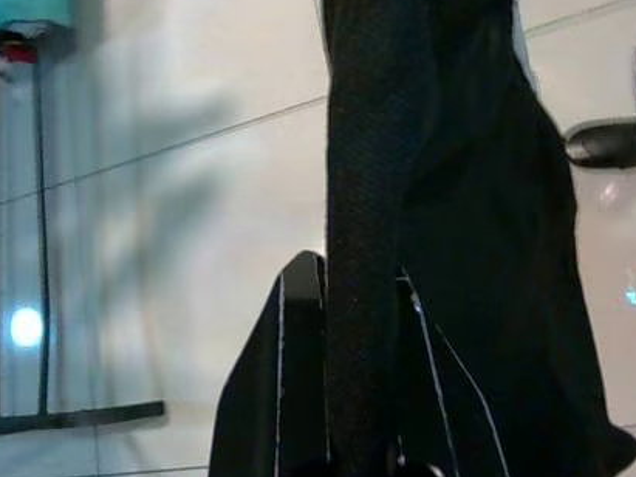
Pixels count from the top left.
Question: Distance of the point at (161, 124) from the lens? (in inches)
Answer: About 43.2 inches.

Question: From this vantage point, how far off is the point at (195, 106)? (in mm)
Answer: It's roughly 1076 millimetres from the lens.

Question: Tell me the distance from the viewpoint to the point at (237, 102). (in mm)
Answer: Looks like 1047 millimetres.

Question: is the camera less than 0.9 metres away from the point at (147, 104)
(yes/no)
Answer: No

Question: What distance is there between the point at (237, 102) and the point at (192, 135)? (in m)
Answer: Roughly 0.100 metres.

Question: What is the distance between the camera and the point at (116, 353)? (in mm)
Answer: It's 1077 millimetres away.

